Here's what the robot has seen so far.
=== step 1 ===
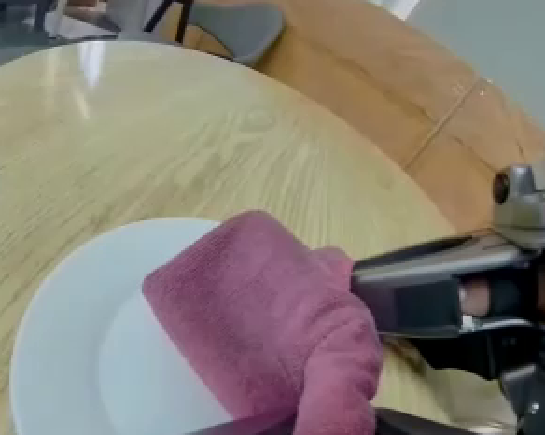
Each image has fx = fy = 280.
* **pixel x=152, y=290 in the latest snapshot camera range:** 12.3 centimeters
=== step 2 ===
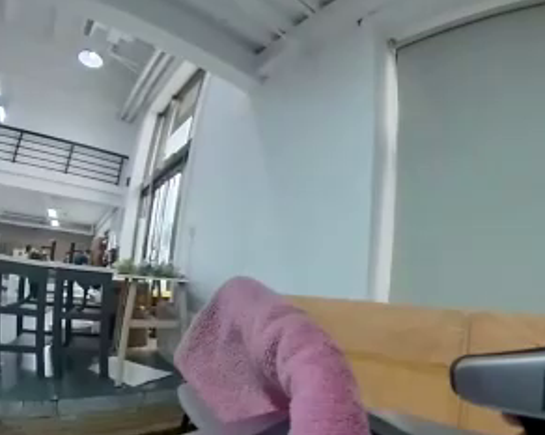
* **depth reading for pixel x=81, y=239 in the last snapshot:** 566.2 centimeters
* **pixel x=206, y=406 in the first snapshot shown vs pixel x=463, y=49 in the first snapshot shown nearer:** pixel x=206, y=406 in the first snapshot shown
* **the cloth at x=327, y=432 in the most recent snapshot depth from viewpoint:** 6.3 centimeters
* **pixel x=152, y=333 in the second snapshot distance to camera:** 303.8 centimeters
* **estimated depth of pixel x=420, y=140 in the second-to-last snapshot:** 83.0 centimeters
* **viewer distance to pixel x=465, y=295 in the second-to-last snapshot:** 9.0 centimeters
